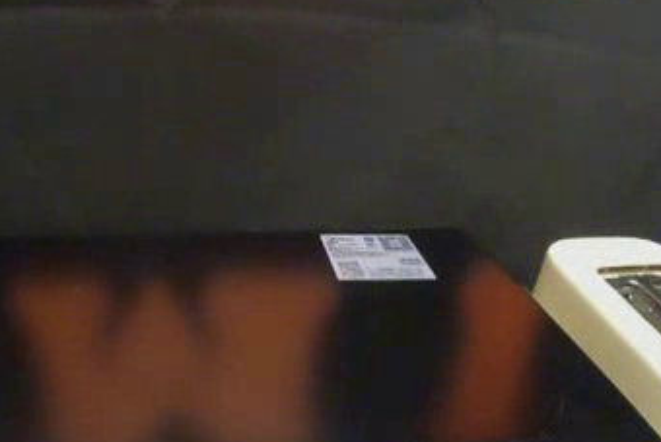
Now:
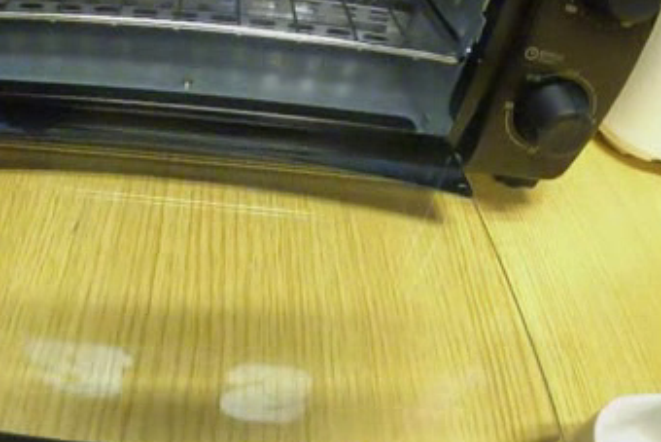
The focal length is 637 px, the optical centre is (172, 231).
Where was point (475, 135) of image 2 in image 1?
out of view
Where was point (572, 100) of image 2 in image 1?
out of view
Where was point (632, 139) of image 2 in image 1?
out of view
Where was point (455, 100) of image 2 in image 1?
out of view
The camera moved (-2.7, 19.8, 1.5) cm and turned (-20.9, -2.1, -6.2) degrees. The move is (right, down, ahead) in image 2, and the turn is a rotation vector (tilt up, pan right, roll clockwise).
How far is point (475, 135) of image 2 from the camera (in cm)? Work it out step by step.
Match in image 1: out of view, so can't triangulate
Depth ≈ 24.5 cm
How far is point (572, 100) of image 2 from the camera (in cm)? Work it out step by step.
Match in image 1: out of view, so can't triangulate
Depth ≈ 21.0 cm
